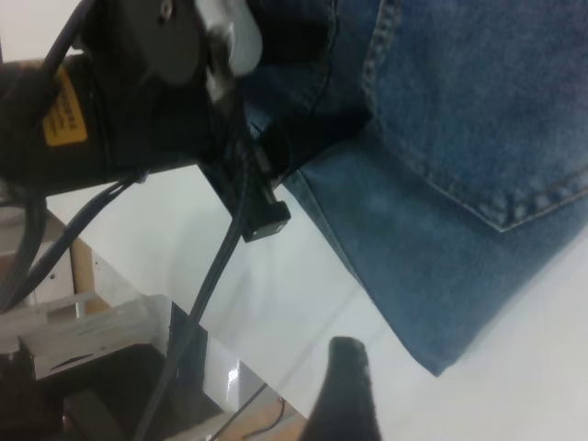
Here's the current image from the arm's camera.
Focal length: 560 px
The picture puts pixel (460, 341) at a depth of 31 centimeters.
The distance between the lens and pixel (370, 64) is 29 centimeters.
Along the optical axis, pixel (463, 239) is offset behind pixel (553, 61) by 4 centimeters.
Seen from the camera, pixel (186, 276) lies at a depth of 54 centimeters.
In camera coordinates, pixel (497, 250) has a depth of 27 centimeters.
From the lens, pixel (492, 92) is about 25 centimeters away.
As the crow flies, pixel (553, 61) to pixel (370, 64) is 9 centimeters.
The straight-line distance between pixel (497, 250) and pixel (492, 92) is 7 centimeters.
